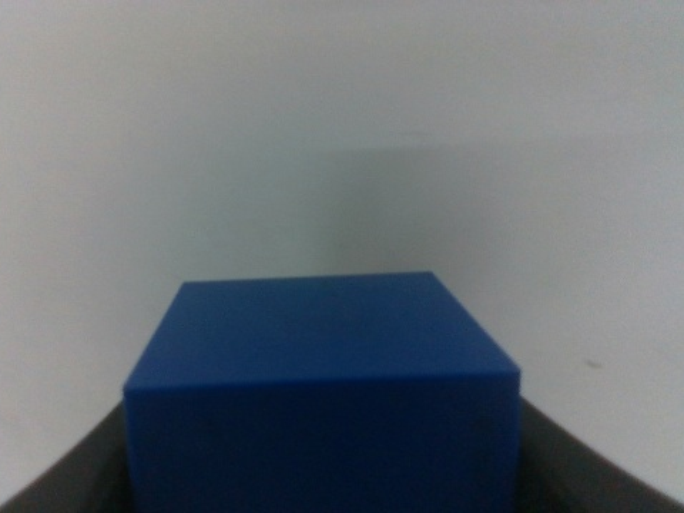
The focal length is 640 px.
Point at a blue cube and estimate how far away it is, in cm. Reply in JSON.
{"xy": [321, 389], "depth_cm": 9.1}
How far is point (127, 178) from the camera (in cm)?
31.1
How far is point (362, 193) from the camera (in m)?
0.322
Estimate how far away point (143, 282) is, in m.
0.311
